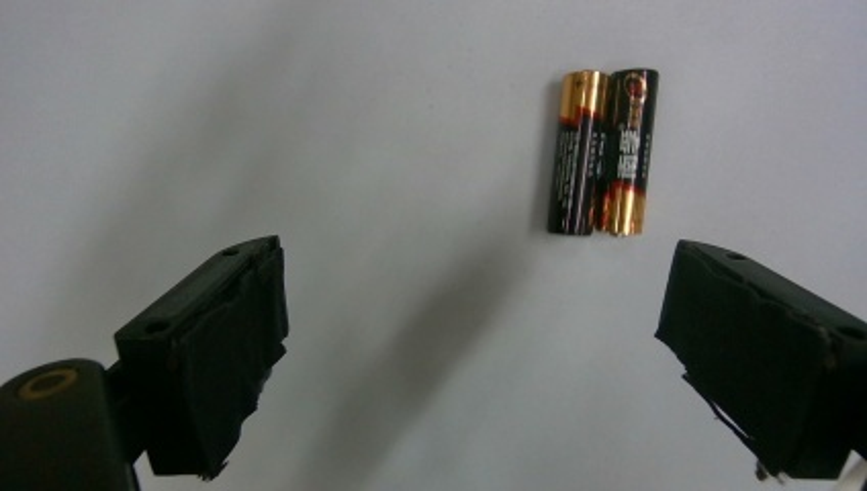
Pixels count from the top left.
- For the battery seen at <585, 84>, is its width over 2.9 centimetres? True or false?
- false
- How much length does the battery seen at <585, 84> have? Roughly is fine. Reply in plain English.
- The longest measurement of the battery seen at <585, 84> is around 5 centimetres.
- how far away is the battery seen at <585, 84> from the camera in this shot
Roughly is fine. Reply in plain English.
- The range from the camera to the battery seen at <585, 84> is 13 centimetres.
